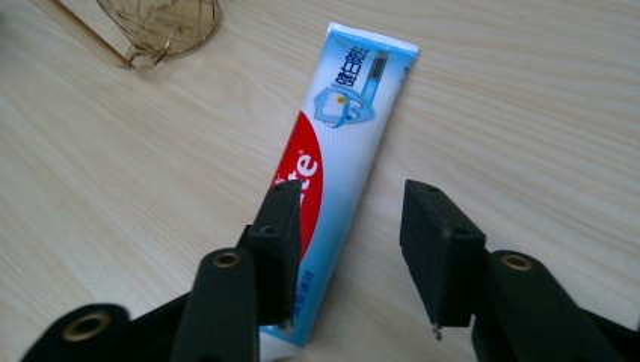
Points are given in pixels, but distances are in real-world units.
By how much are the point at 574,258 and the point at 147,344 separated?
0.555 feet

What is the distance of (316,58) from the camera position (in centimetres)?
22.1

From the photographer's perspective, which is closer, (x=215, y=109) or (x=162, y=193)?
(x=162, y=193)

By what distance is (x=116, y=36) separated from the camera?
263 mm

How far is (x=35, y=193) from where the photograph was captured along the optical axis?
0.679 ft

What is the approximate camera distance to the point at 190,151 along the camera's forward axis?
20.3cm

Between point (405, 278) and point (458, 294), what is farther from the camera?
point (405, 278)

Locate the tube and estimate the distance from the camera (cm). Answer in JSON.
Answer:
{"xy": [355, 113], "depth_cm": 16.9}

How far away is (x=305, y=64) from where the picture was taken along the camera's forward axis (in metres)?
0.22

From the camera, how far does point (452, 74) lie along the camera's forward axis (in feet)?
0.65

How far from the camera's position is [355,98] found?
0.17 metres

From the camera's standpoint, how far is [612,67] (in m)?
0.18

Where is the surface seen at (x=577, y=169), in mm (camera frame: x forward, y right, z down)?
(162, 128, -6)

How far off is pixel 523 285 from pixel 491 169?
123mm

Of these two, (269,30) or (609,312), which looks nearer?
(609,312)

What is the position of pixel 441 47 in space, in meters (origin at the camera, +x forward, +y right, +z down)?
(0.209, 0.078, -0.085)

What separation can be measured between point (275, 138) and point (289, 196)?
11.2 centimetres

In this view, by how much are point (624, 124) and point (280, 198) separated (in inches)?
7.42
